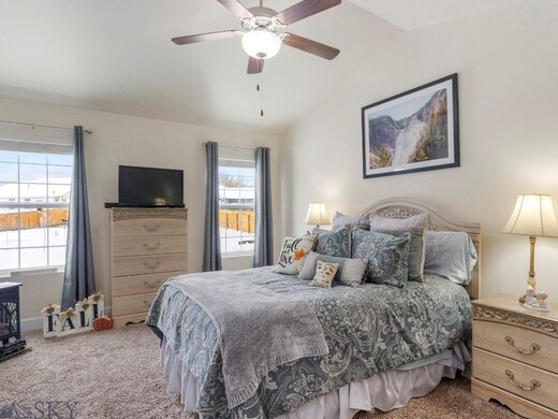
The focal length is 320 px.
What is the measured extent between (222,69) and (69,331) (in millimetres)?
3205

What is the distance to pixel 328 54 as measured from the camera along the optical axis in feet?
7.77

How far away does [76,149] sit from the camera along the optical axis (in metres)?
3.73

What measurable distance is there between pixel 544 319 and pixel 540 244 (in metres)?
0.71

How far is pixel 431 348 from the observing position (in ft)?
6.96

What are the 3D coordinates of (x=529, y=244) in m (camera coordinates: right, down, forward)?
(1.87, 0.26, 2.32)

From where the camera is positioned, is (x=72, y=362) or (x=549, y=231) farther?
(x=72, y=362)

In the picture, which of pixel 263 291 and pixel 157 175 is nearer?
pixel 263 291

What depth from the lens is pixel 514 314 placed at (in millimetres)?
1925

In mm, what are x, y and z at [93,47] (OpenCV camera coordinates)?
(-1680, -1472, 3006)

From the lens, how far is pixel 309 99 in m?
4.32

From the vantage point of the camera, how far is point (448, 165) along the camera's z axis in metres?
2.83

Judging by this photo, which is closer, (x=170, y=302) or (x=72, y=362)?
(x=170, y=302)

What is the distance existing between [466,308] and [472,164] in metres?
1.19

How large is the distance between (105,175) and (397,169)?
3.40 meters

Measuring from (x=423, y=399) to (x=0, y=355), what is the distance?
11.2 feet

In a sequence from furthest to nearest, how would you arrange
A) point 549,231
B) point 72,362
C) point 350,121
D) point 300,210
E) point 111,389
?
point 300,210 → point 350,121 → point 72,362 → point 111,389 → point 549,231

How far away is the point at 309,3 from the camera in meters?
1.81

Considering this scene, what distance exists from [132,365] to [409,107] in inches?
135

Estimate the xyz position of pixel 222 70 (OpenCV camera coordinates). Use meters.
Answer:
(-0.61, -1.52, 3.54)

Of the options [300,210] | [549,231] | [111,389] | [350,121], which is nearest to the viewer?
[549,231]

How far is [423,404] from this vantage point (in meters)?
2.05

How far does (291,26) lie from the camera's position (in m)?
2.97
